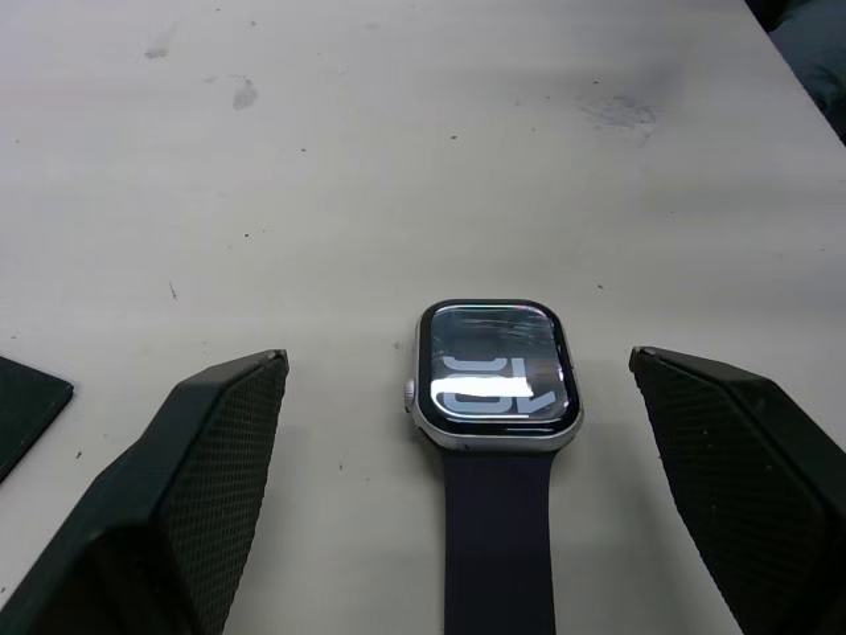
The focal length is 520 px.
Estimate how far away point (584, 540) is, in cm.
10.1
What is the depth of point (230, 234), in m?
0.156
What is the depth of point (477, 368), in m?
0.111
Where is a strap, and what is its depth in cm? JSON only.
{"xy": [497, 585], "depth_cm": 9.7}
